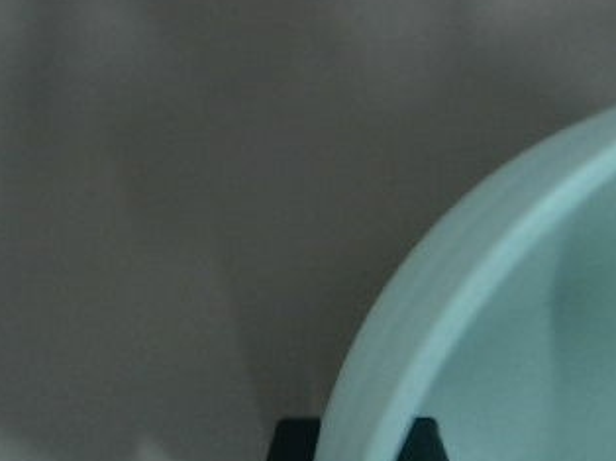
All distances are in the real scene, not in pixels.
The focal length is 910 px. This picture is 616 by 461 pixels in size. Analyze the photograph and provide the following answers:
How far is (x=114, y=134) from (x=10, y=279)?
0.028 meters

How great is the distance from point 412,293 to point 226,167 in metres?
0.038

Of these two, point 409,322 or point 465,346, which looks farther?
point 465,346

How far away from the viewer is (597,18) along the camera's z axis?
0.505 ft

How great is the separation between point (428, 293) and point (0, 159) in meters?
0.068

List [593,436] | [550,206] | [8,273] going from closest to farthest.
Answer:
[550,206] → [8,273] → [593,436]

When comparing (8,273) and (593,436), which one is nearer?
(8,273)

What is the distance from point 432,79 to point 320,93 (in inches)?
0.76

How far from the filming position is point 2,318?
0.476 ft

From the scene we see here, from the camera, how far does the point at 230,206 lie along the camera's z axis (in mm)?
148

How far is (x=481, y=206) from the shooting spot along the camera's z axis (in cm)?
13.7

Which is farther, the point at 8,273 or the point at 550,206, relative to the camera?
the point at 8,273

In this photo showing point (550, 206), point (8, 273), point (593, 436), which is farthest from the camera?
point (593, 436)

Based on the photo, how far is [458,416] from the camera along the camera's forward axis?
0.508 feet

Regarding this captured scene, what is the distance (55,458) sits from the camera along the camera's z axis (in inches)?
6.04

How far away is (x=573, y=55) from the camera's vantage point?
0.508 ft

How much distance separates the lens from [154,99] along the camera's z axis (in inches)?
5.55

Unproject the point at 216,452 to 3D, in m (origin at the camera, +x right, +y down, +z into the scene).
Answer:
(-0.016, 0.038, 0.159)

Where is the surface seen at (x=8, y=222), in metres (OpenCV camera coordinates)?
(-0.047, -0.001, 0.141)

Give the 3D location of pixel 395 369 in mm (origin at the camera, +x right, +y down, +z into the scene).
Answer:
(11, 17, 117)

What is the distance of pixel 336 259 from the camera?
0.155 metres

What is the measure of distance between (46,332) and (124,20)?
5.2 centimetres

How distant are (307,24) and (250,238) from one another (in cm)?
3.6
